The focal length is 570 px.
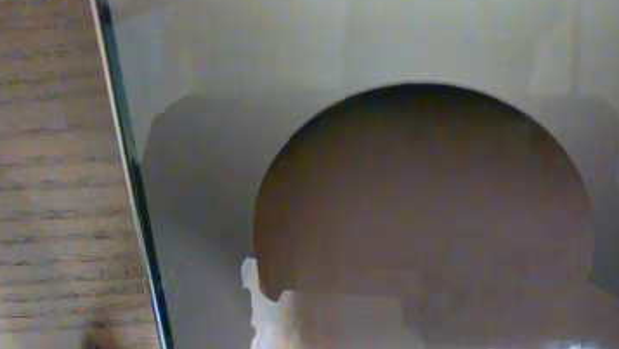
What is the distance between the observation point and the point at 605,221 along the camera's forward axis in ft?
0.238

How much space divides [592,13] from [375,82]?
0.028 metres

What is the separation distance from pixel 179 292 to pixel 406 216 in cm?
3.6

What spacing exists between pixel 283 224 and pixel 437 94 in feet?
0.093

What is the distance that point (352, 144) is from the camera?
0.075m

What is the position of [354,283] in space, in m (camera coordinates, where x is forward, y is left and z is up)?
(0.083, -0.007, -0.016)

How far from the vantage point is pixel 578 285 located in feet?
0.251

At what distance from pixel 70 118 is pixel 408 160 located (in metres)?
0.048

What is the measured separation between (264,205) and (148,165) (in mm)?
16

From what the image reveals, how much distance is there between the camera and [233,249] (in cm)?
8.4

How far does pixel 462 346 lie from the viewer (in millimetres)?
83

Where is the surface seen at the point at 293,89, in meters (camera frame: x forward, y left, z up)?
(0.074, 0.002, 0.011)

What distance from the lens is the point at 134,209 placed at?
0.084m

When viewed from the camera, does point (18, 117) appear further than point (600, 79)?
Yes

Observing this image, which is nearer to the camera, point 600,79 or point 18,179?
point 600,79

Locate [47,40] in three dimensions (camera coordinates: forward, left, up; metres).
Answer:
(0.082, 0.034, 0.018)

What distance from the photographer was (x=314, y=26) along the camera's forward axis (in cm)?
7.1

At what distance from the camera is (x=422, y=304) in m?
0.082

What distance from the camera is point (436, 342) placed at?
0.084 metres

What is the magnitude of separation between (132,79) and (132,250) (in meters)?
0.029
